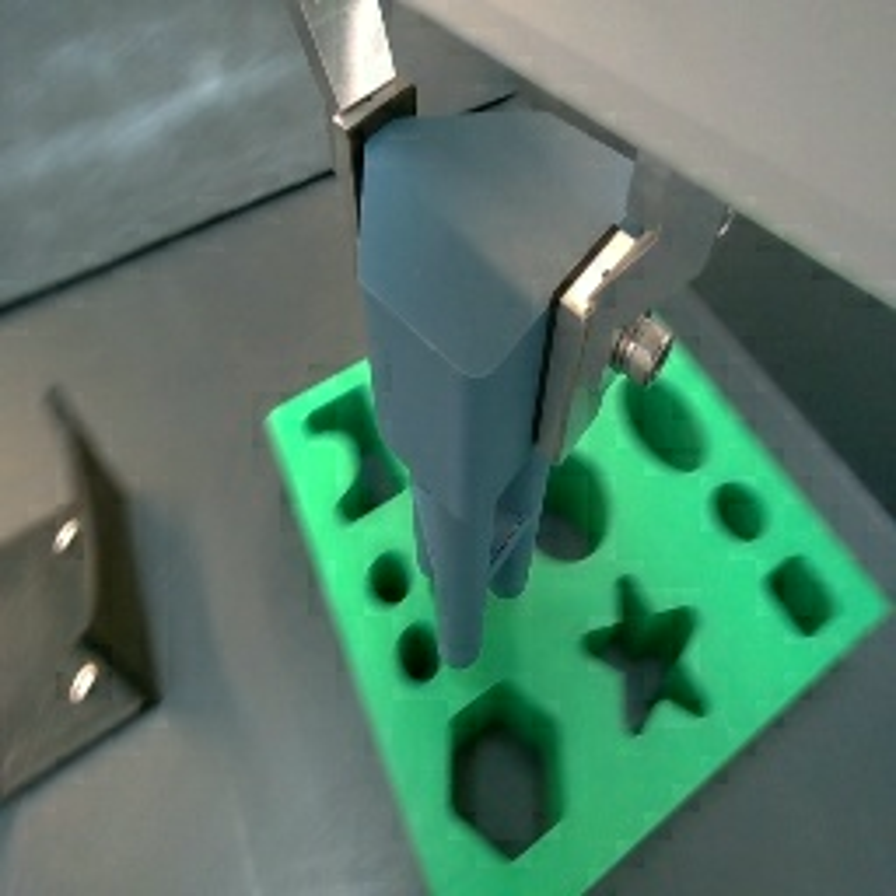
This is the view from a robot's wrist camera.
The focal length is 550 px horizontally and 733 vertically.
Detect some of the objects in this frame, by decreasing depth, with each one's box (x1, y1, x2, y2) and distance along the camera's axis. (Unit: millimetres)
- black metal bracket: [0, 392, 158, 802], 296 mm
- green shape sorting board: [270, 350, 889, 896], 258 mm

